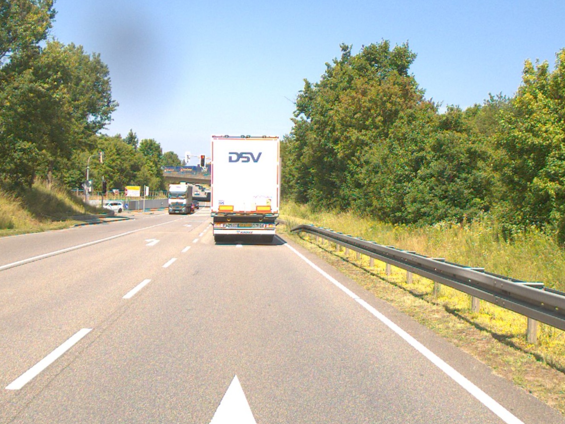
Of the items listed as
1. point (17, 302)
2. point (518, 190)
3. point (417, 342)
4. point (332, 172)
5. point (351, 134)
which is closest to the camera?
point (417, 342)

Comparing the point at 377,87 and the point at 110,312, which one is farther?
the point at 377,87

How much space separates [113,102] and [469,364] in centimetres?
6463

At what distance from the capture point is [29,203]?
52.4 m

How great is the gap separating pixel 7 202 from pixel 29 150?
3643 millimetres

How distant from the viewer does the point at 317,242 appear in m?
29.8

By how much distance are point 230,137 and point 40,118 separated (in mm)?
26848

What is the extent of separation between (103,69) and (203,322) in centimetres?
6106

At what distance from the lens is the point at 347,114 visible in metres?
46.4

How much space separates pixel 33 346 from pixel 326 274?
9736 mm

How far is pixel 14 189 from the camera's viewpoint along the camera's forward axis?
54200 mm

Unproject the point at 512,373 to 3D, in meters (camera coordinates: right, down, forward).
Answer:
(2.12, 1.42, 7.01)

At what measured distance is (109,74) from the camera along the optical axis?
67551 mm

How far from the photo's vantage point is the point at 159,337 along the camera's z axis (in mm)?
8588

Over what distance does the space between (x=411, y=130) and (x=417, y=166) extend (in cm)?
173

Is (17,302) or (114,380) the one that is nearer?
(114,380)

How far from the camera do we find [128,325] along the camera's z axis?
9.30m

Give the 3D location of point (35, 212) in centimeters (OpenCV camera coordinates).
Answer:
(-1627, 2, 4938)

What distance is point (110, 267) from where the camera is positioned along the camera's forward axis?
17371 millimetres

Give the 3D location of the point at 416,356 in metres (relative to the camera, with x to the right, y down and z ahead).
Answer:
(1.37, 1.41, 7.79)

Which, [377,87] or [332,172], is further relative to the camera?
[332,172]

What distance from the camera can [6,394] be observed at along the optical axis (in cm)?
592

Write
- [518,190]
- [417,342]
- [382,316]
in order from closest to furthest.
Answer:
[417,342] < [382,316] < [518,190]
